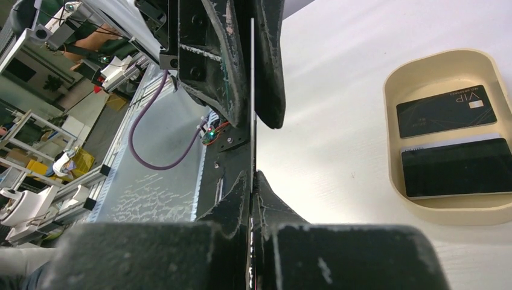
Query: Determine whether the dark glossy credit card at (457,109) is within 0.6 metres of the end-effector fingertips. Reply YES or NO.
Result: YES.
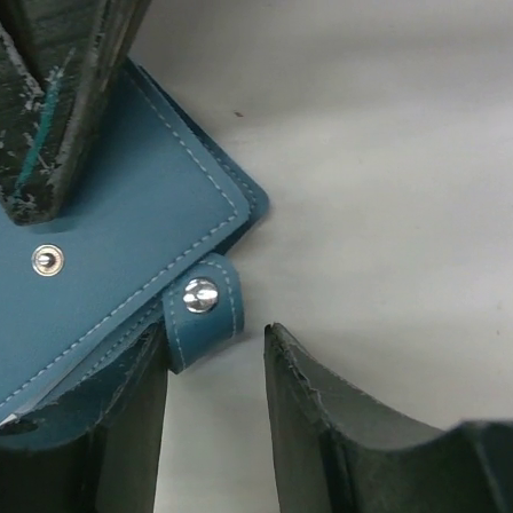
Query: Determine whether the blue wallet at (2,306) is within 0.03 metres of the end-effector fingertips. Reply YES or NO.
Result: NO.
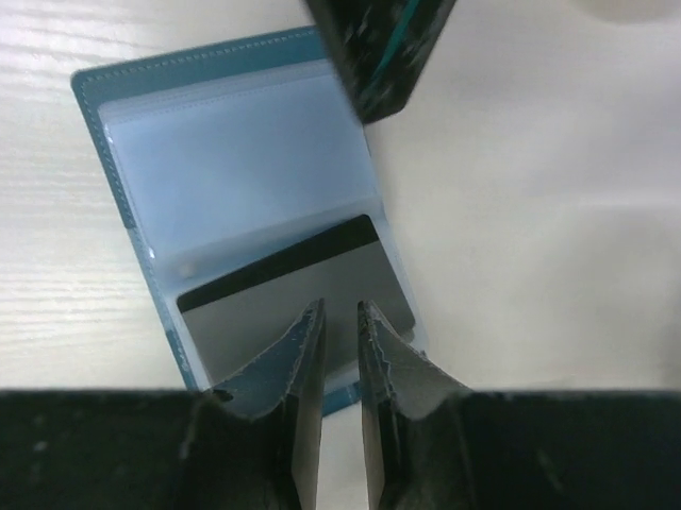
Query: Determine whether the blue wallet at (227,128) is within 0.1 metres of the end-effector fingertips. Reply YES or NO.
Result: YES.
